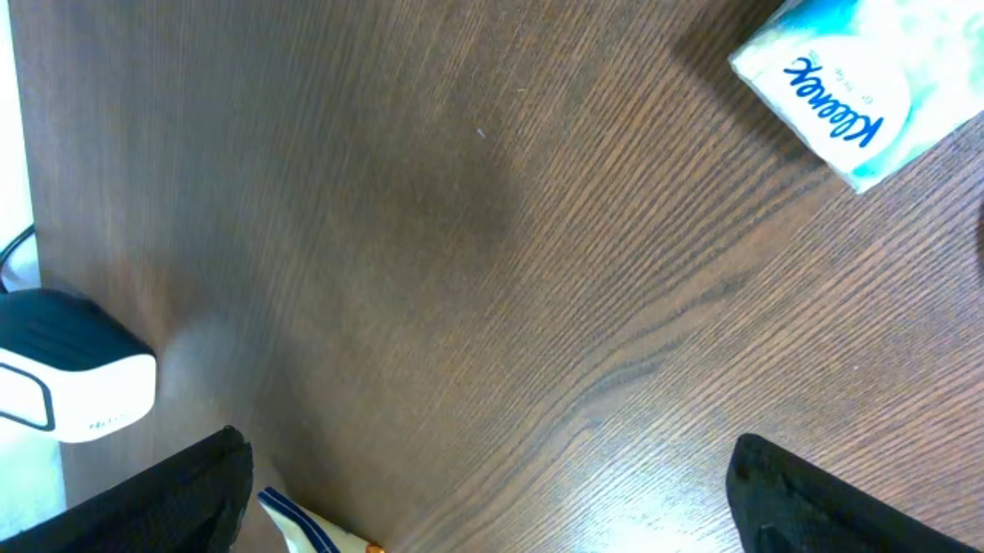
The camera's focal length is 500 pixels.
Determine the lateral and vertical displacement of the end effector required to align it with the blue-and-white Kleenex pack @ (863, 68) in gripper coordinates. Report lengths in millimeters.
Move the gripper 92 mm right and 67 mm up.

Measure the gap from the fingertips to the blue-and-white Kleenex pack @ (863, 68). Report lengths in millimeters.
128 mm, roughly.

